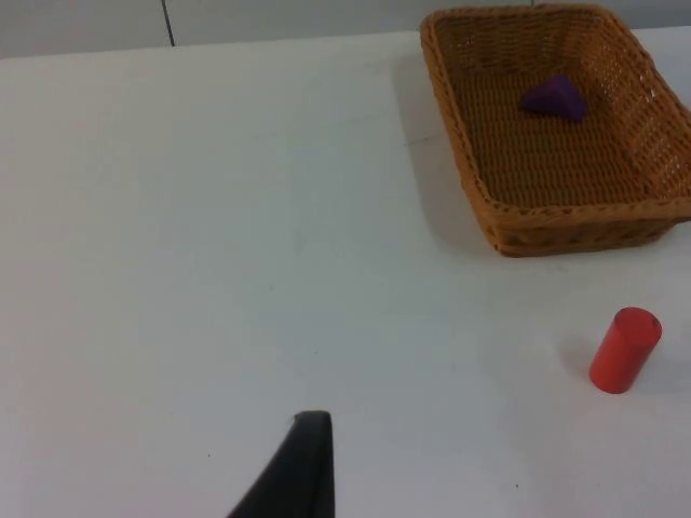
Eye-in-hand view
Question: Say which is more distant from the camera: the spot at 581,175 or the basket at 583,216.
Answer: The spot at 581,175.

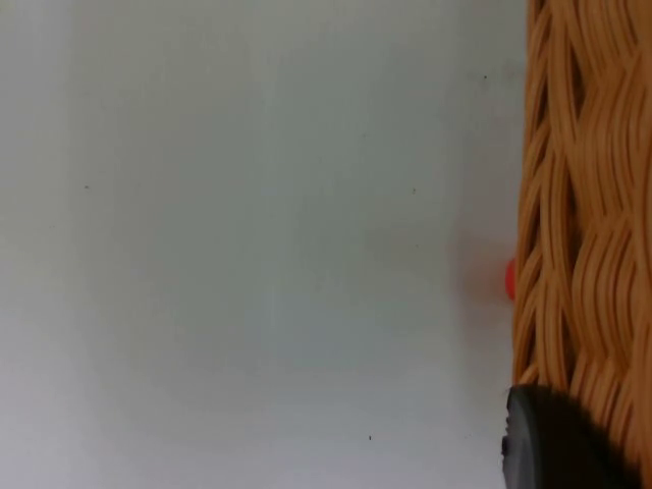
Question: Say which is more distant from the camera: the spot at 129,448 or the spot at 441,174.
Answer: The spot at 441,174.

